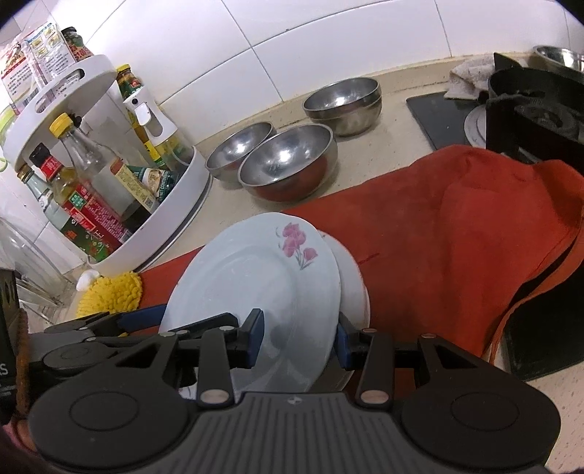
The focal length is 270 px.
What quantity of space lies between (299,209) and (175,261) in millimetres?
187

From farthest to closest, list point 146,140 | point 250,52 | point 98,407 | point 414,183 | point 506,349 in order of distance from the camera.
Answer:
1. point 146,140
2. point 250,52
3. point 414,183
4. point 506,349
5. point 98,407

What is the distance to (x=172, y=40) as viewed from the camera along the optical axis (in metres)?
0.346

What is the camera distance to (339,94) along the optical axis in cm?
35.5

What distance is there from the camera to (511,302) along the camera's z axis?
0.411 feet

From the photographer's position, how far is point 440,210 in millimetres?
187

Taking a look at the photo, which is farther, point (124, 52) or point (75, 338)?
point (124, 52)

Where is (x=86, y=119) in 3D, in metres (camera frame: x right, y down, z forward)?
(-0.513, -0.329, 0.465)

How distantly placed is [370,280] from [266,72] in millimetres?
415

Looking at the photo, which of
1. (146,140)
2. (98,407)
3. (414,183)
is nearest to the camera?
(98,407)

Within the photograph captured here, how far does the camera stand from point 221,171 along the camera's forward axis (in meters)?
0.351

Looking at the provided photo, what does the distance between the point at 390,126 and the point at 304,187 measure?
0.173 m

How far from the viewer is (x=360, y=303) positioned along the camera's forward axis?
0.136m

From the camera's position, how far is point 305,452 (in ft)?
0.132

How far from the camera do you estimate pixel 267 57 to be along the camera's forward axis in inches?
14.96

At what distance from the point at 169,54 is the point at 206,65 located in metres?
0.080

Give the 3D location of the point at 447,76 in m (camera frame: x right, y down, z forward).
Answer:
(0.268, -0.305, 0.342)

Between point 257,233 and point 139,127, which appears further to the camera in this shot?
point 139,127

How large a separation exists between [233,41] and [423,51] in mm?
326

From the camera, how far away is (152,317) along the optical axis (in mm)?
207

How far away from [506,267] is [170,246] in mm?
408

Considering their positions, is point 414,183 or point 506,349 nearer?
point 506,349

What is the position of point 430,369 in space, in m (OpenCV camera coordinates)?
(0.038, 0.033, 0.064)
